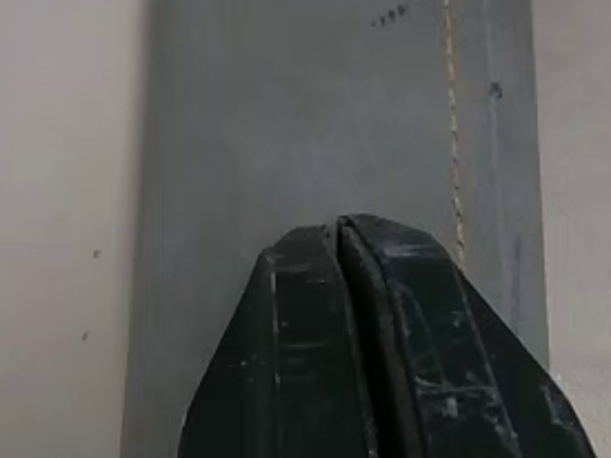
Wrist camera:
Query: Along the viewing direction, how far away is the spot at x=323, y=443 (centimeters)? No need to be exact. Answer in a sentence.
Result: The estimated depth of the spot at x=323, y=443 from the camera is 6 cm.
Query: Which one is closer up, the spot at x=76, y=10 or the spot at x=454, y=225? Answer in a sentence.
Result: Of the spot at x=76, y=10 and the spot at x=454, y=225, the camera is closer to the spot at x=454, y=225.
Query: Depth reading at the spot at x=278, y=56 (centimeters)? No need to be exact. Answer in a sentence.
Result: As far as I can tell, the spot at x=278, y=56 is 12 cm from the camera.
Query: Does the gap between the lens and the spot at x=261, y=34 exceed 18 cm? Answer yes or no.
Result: No.
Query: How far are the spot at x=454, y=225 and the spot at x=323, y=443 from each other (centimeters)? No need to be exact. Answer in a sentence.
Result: Measured point to point, the spot at x=454, y=225 and the spot at x=323, y=443 are 5 cm apart.
